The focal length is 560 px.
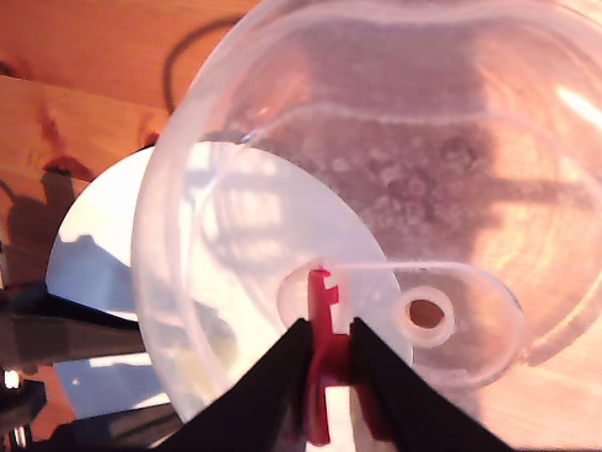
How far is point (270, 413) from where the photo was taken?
8.8cm

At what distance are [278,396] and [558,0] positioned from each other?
0.202 meters

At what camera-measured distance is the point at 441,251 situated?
249 millimetres

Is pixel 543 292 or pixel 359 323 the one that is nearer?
pixel 359 323

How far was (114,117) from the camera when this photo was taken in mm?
298

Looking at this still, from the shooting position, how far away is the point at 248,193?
21.2cm

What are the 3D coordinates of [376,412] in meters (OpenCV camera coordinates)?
(0.013, 0.031, 0.093)

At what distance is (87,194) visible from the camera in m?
0.288

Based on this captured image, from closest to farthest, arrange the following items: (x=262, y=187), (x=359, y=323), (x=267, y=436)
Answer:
(x=267, y=436)
(x=359, y=323)
(x=262, y=187)

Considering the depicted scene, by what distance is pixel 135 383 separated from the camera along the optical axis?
314mm

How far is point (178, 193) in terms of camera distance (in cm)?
20.6

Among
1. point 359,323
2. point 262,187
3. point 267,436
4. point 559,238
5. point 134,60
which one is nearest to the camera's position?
point 267,436

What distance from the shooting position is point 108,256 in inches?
11.81

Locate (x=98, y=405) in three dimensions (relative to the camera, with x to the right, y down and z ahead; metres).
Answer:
(-0.113, 0.101, 0.320)

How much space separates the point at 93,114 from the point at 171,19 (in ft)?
0.222

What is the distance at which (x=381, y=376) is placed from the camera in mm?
99

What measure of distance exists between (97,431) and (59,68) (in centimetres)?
18.7

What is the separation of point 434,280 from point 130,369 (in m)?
0.174

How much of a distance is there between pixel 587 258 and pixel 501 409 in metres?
0.081

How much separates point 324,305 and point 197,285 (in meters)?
0.102

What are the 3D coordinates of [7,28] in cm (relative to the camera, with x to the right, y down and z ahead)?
(-15.8, -10.7, 30.8)

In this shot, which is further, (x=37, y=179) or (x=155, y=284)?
(x=37, y=179)

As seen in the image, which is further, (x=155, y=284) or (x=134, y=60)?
(x=134, y=60)
